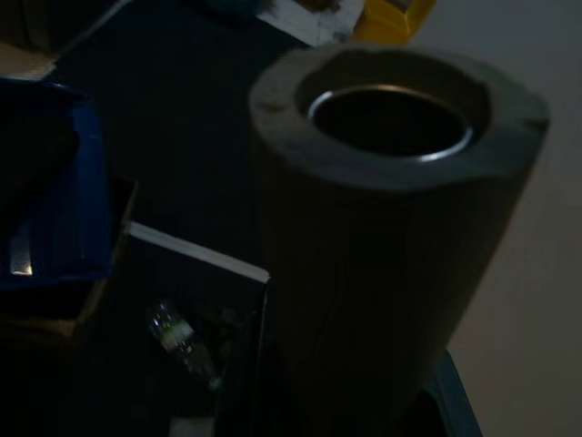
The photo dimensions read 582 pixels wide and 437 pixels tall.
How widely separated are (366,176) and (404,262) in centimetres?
1.4

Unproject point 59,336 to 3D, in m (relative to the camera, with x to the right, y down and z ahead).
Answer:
(-0.331, 0.173, 0.521)

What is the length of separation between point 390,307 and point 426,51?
0.039m

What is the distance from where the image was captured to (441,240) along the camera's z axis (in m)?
0.049

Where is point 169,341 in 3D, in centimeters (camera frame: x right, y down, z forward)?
(-22.1, 22.9, 66.1)

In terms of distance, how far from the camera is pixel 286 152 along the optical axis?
50 millimetres

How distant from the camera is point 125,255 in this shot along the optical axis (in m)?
0.746

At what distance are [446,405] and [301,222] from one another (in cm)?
4.1

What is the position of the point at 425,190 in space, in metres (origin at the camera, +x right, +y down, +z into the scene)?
(0.017, -0.003, 0.046)

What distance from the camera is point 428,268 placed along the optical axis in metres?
0.050

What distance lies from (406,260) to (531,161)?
2.1 cm

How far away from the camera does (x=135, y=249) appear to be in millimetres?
759

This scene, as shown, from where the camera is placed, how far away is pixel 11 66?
919 mm

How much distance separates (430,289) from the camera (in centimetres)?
5.1

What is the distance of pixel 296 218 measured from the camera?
0.171 feet

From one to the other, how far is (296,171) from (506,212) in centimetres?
3.2

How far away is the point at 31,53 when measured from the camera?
964 millimetres
